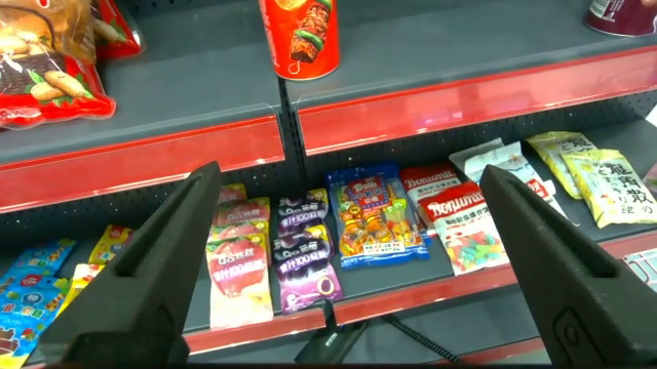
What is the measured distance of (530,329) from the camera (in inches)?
35.67

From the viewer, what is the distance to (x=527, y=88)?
299 millimetres

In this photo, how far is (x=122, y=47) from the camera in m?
0.392

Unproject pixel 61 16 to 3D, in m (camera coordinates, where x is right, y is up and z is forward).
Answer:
(-0.249, 0.162, 0.312)

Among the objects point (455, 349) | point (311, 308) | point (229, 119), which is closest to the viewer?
point (229, 119)

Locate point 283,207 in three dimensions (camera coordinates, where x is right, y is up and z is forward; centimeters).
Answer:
(-9.5, -3.5, 71.4)

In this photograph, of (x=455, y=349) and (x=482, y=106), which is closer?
(x=482, y=106)

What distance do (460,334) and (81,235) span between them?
958 mm

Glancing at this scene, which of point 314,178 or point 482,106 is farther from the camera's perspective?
point 314,178

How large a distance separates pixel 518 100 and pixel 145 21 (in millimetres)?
480

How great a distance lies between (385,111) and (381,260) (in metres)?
0.376

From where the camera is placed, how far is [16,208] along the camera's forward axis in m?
0.294

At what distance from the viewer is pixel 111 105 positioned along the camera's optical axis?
1.006 feet

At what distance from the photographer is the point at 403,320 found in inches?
36.91

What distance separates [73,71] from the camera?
0.990 feet

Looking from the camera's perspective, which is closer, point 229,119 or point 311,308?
point 229,119

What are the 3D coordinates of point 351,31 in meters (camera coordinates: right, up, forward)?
(0.025, 0.179, 0.377)

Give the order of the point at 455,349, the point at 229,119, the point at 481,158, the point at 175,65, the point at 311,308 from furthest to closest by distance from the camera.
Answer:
1. the point at 455,349
2. the point at 481,158
3. the point at 311,308
4. the point at 175,65
5. the point at 229,119

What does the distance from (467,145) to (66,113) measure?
0.731m

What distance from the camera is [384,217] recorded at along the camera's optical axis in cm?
65.6

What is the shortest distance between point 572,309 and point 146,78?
15.53 inches

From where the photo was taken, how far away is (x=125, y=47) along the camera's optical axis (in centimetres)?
39.2

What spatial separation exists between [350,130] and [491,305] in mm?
875
